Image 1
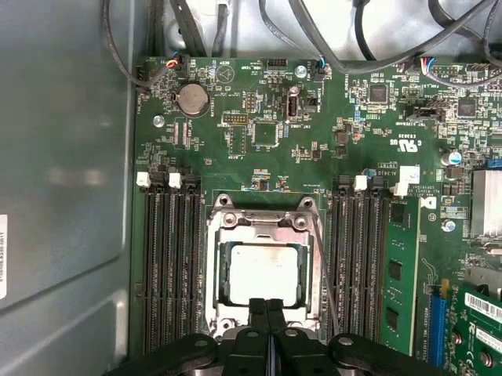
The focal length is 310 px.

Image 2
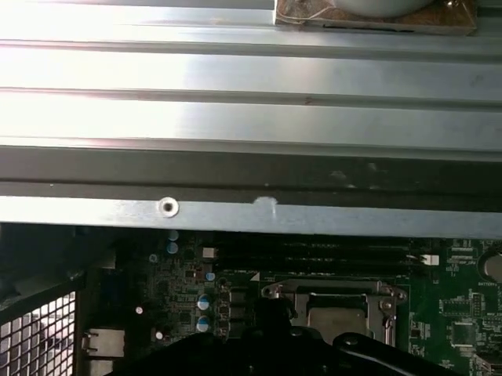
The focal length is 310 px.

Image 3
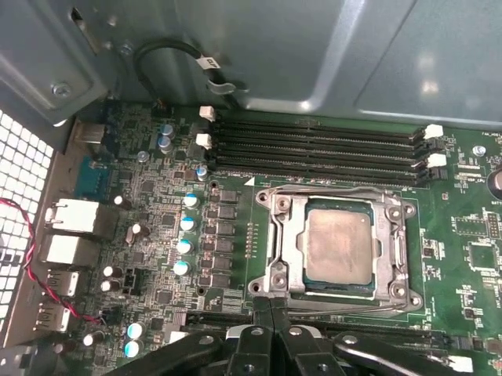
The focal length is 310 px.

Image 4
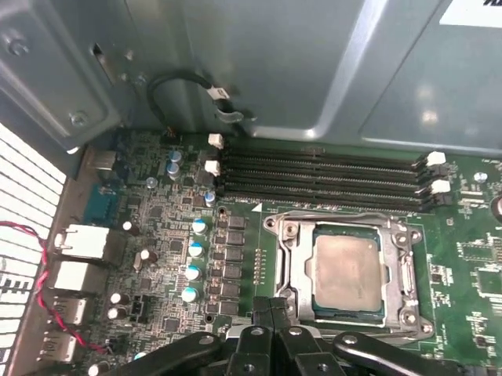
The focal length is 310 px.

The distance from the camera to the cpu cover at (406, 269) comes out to 18.7 cm.
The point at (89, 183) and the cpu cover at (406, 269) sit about 20.1 cm from each other.
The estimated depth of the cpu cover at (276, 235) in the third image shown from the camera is 18.9 cm.
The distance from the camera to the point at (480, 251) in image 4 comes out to 19.8 cm.
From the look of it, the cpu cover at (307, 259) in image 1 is 20.4 cm from the camera.
